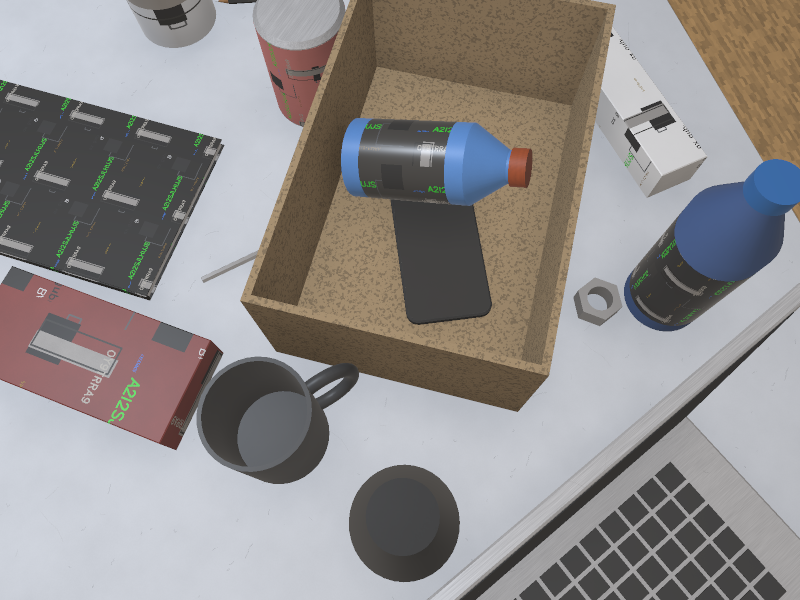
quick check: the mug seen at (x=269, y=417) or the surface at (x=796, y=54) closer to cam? mug seen at (x=269, y=417)
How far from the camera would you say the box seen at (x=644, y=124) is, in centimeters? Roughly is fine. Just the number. 55
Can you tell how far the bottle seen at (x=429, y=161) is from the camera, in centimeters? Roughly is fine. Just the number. 49
